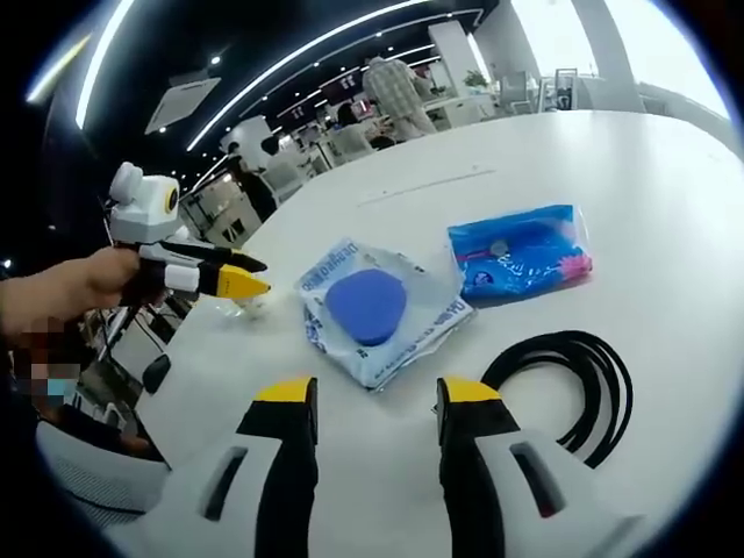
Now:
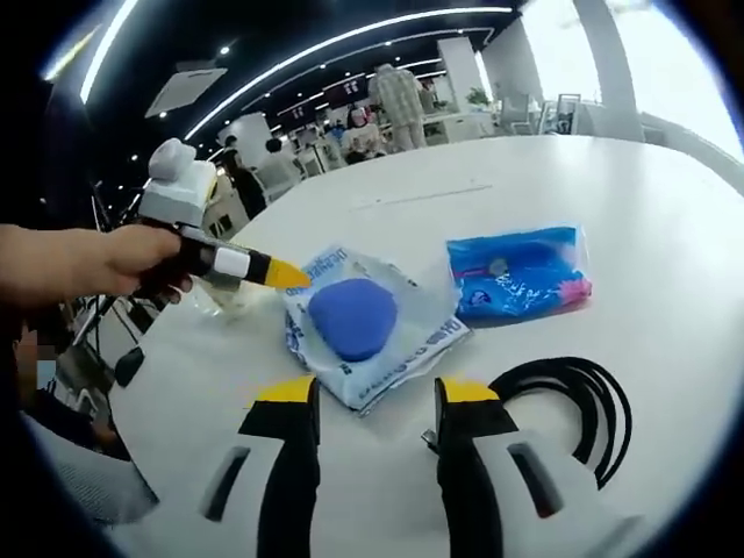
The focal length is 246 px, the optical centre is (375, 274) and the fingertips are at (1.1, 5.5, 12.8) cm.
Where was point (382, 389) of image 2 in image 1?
[394, 368]
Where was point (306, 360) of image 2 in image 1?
[326, 349]
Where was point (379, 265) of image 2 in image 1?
[388, 255]
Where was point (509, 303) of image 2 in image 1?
[511, 282]
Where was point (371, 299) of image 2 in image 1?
[382, 287]
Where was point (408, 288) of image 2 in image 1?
[416, 274]
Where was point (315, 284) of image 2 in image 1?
[330, 277]
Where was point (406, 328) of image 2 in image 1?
[415, 311]
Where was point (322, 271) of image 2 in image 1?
[335, 265]
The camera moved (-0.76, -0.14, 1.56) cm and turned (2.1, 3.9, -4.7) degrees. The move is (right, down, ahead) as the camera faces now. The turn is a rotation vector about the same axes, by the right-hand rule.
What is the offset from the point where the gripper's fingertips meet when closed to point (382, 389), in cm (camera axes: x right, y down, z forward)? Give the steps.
Match in image 1: (394, 368)
Lens distortion: small
With the camera's turn undone = (394, 368) rotated by (-2.1, -3.9, 4.7) degrees = (369, 379)
Disparity in x = 369 - 382 = -13 px
Pixels from centre = 369 - 375 = -6 px
Depth = (focal length * move right - pixels from centre * move ahead) / disparity = (246 * (-0.76) - (-6) * 1.56) / (-13) = (-186.96 - (-9.36)) / (-13) = -177.6 / (-13) = 13.7 cm
Right of the camera ~ 0.4 cm
Down from the camera ~ 7.0 cm
From the fingertips = (right, down, depth) - fingertips = (0.4, 7.0, 13.7) - (1.1, 5.5, 12.8) = (-0.7, 1.5, 0.9) cm
If I closed now, would that point be between the fingertips? maybe
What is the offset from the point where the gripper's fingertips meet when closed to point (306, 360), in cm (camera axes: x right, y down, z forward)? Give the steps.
Match in image 1: (326, 349)
Lens distortion: small
With the camera's turn undone = (326, 349) rotated by (-2.1, -3.9, 4.7) degrees = (301, 355)
Disparity in x = 301 - 306 = -5 px, too small to triangulate
Estimated depth ~ 19.9 cm
Right of the camera ~ -6.0 cm
Down from the camera ~ 7.5 cm
From the fingertips = (right, down, depth) - fingertips = (-6.0, 7.5, 19.9) - (1.1, 5.5, 12.8) = (-7.1, 2.0, 7.1) cm
If I closed now, would that point be between the fingertips? no
